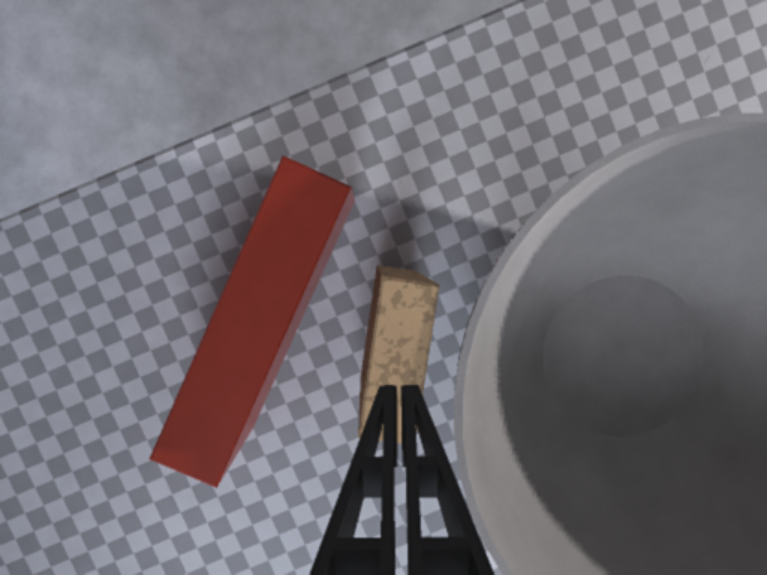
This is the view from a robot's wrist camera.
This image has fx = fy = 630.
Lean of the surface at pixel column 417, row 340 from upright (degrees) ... 90
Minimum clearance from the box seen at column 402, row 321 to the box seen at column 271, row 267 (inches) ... 0.8
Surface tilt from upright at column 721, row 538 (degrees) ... 30
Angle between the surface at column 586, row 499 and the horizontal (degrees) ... 55
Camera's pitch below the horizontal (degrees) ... 86
